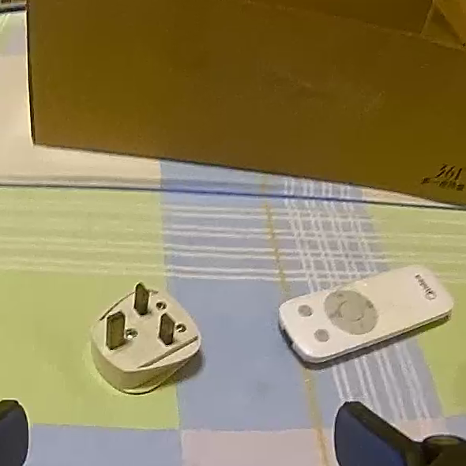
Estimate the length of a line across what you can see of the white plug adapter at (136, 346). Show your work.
Real span ~ 5.3 cm
Edges: (101, 376), (182, 308)
Span in pixels = sqrt((182 - 101)**2 + (376 - 308)**2) = 106 px
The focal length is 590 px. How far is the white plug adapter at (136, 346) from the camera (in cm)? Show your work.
Distance from the camera = focal length * real span / span in pixels = 590 * 5.3 / 106 = 29.5 cm
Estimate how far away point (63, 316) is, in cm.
30.8
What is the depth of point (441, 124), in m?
0.361
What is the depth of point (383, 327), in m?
0.310
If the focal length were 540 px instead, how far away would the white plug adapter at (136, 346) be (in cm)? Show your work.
Distance from the camera = focal length * real span / span in pixels = 540 * 5.3 / 106 = 27.0 cm
